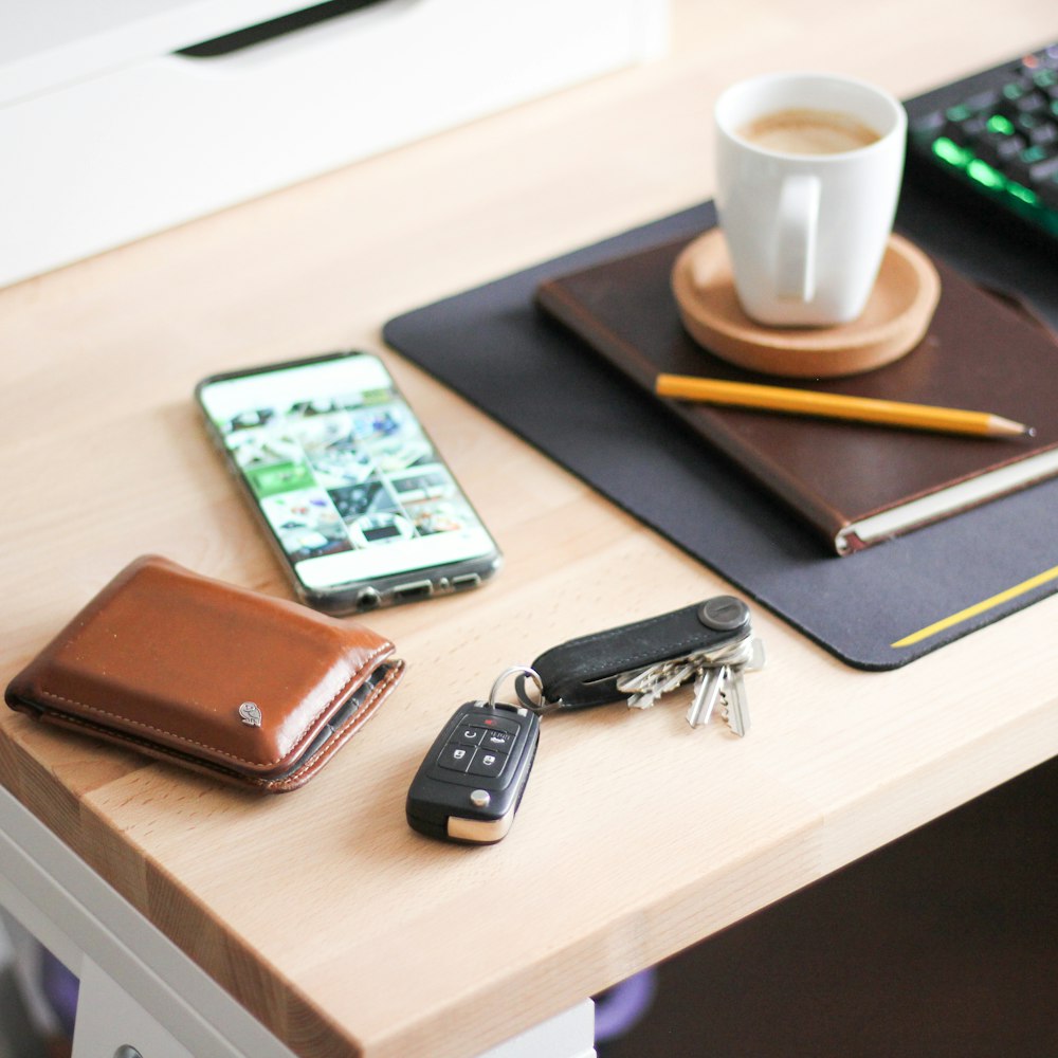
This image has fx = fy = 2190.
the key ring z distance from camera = 78.8 cm.
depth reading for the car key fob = 74.1 cm.
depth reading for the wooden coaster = 90.3 cm.
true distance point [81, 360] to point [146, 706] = 25.8 cm.
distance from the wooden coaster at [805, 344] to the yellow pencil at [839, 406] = 3.5 cm.
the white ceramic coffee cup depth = 87.6 cm.
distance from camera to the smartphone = 86.5 cm.
